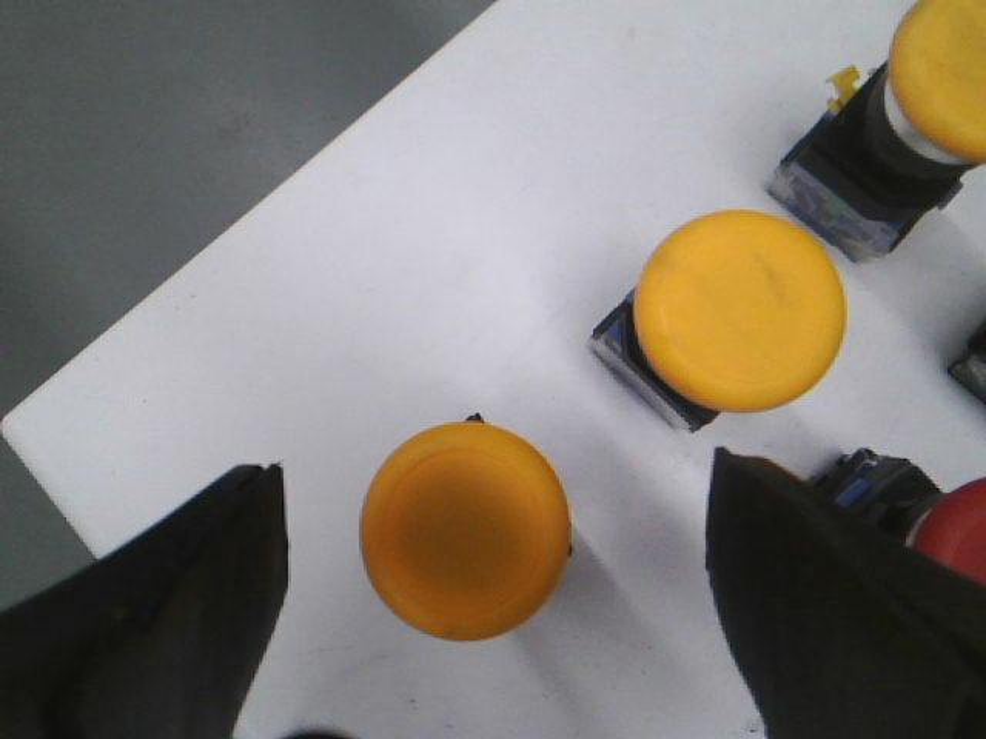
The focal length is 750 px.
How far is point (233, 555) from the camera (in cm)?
9.3
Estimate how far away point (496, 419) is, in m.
0.21
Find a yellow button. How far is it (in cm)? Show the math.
Pixel: (737, 300)
Edge pixels: (633, 310), (845, 310)
Apparent size = 845 - 633 = 212 px
Real size: about 3.8 cm
Depth = focal length * real size / apparent size = 750 * 3.8 / 212 = 13.4 cm
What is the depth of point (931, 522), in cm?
13.5
